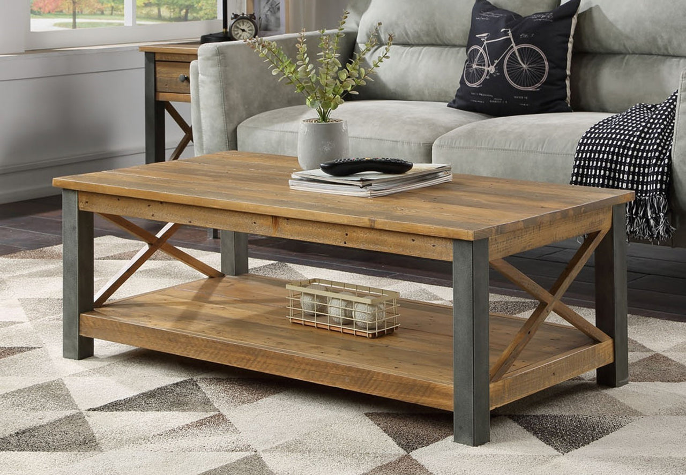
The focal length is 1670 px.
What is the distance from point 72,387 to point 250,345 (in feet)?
1.26

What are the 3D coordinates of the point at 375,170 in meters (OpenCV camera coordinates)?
(0.07, -0.14, 3.47)

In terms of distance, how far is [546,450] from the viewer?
2904mm

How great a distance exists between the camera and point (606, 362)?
3391 mm

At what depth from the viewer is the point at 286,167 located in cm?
396

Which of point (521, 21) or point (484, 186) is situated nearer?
point (484, 186)

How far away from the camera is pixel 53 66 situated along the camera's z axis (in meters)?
6.99

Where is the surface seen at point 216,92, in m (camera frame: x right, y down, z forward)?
(-0.42, -0.48, 5.50)

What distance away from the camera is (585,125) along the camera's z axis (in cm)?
469

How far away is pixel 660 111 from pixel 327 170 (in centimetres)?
144

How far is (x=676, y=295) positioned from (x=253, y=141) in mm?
1563

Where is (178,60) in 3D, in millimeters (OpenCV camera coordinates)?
(-620, -665, 6279)

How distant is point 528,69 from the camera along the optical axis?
531 cm

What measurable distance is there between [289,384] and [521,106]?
6.81ft

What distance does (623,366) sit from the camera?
11.3 feet

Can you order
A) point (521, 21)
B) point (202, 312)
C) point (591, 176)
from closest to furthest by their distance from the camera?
1. point (202, 312)
2. point (591, 176)
3. point (521, 21)

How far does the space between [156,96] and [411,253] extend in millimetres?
3588

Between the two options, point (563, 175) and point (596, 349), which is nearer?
point (596, 349)

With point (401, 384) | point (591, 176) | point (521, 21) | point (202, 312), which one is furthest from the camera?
point (521, 21)

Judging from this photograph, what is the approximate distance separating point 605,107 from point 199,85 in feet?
4.40

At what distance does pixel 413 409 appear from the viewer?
3246mm

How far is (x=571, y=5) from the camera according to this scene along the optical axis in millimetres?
5374
